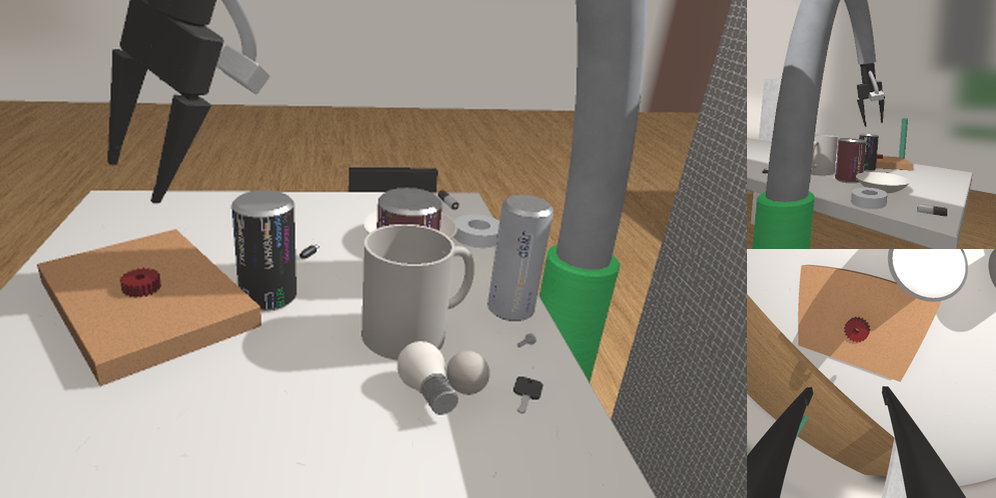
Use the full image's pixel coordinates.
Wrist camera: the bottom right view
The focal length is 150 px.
the gear at column 855, row 333 offset from the fingertips along pointing direction	5 inches
Image up/down needed from the gripper's centerline for the gear at column 855, row 333	up
